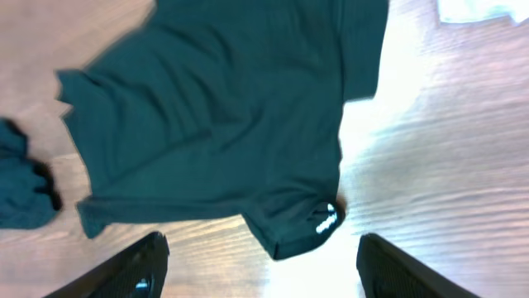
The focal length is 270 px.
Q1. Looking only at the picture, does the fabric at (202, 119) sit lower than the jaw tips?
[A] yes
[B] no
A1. B

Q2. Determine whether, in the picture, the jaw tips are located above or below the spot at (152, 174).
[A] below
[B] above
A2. A

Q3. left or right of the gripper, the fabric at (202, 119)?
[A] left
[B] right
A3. A

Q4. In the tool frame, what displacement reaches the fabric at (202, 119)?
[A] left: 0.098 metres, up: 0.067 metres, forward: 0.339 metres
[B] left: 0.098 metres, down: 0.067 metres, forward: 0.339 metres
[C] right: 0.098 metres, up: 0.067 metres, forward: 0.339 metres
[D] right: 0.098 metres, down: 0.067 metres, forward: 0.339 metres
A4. B

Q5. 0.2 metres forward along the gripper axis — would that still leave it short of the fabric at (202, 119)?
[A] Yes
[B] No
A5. A

